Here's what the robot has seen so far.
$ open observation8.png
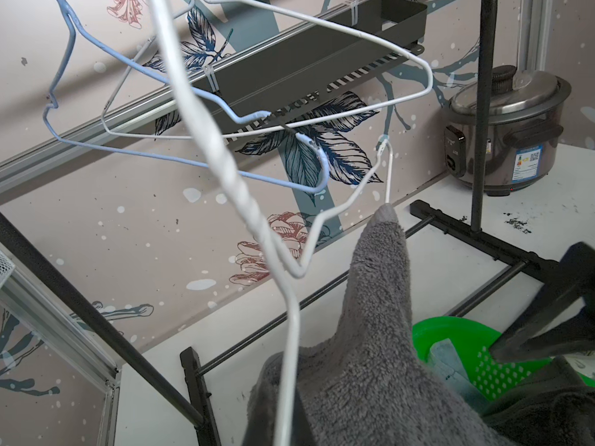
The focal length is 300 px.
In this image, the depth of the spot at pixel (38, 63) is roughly 426 millimeters.
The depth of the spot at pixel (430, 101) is 752 millimeters.
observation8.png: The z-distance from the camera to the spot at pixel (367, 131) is 717 millimeters.
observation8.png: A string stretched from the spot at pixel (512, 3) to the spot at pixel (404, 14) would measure 397 millimeters.
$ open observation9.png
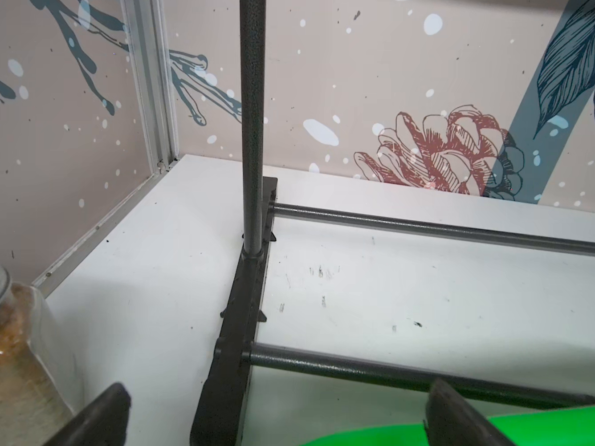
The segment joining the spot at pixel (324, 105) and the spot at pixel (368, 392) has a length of 391 millimeters.
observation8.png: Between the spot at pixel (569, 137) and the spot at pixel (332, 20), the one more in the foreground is the spot at pixel (332, 20).
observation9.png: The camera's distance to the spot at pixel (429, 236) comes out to 382 millimeters.
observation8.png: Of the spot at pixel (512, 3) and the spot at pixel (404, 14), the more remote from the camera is the spot at pixel (512, 3).
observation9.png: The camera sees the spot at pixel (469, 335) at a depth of 272 millimeters.
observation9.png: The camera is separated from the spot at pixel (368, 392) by 218 millimeters.
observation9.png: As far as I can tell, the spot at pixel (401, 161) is 517 millimeters from the camera.
